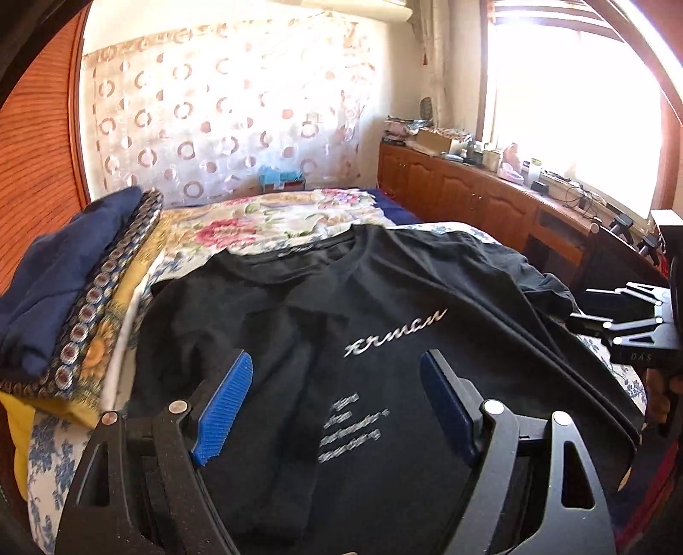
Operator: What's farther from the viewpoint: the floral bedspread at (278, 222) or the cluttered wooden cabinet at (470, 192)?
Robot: the cluttered wooden cabinet
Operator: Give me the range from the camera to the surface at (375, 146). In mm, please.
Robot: ~1955 millimeters
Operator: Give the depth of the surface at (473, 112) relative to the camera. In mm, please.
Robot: ~1407 millimeters
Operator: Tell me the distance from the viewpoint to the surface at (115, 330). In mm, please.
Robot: ~170 millimeters
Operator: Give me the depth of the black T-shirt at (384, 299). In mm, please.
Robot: ~255 millimeters
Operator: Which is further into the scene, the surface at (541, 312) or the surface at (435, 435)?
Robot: the surface at (541, 312)
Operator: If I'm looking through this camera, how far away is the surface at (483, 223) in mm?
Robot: ~1299 millimeters
